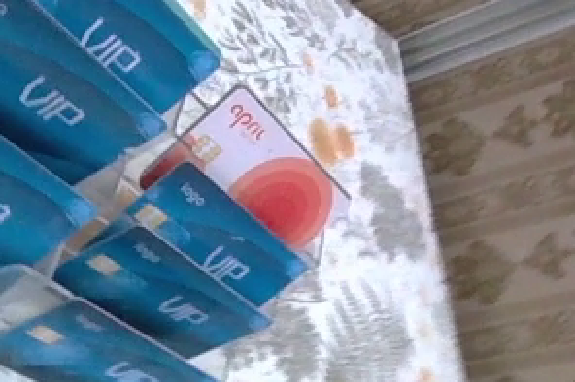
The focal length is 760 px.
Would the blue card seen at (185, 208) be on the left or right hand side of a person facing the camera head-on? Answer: right
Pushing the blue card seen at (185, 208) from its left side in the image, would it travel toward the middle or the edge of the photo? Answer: the middle
